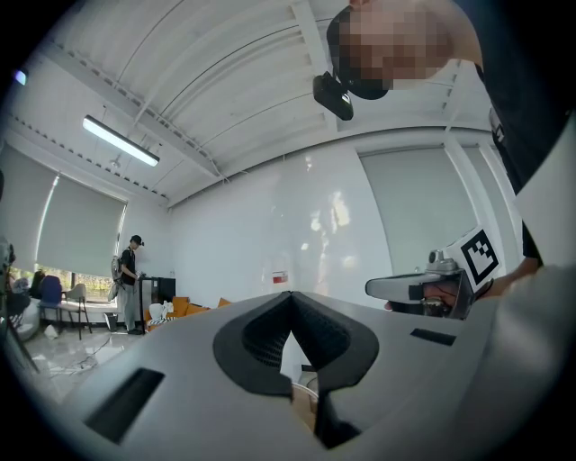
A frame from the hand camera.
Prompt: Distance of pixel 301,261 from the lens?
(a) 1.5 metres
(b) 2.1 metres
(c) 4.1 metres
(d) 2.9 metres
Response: (a) 1.5 metres

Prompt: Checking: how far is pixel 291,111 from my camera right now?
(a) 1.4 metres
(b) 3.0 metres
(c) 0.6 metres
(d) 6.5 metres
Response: (a) 1.4 metres

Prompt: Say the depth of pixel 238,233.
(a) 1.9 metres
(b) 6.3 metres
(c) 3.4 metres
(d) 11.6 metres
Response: (a) 1.9 metres

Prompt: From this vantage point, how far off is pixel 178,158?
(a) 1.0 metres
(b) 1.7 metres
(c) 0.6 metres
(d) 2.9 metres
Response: (b) 1.7 metres

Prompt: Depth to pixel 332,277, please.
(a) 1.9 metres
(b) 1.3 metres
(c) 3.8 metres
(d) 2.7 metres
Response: (b) 1.3 metres

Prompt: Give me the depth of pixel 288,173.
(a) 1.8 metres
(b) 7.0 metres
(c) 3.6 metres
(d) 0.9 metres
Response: (a) 1.8 metres

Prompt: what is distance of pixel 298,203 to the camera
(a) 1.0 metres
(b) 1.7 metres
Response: (b) 1.7 metres

